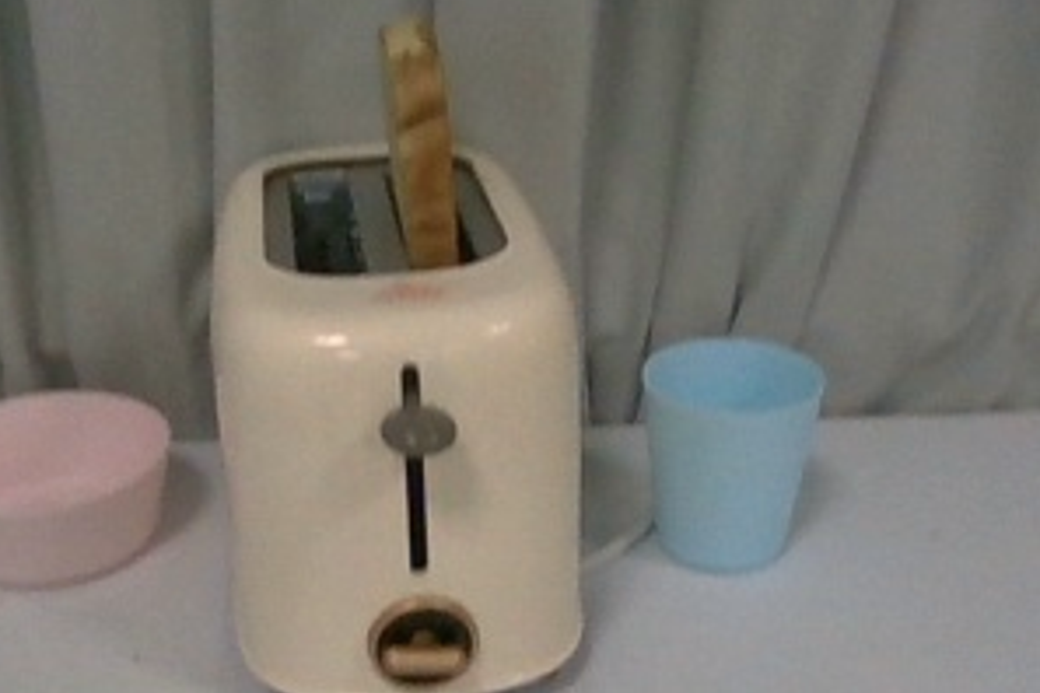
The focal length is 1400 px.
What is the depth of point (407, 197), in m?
0.502
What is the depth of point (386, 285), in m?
0.467
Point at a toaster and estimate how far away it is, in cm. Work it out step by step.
Location: (397, 407)
Opposite edges: (222, 428), (579, 428)
Size in the image = 579 - 222 = 357 px
Actual size ≈ 12.2 cm
Distance = focal length × actual size / size in the image = 1400 × 12.2 / 357 = 47.8 cm
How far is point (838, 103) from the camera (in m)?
0.612
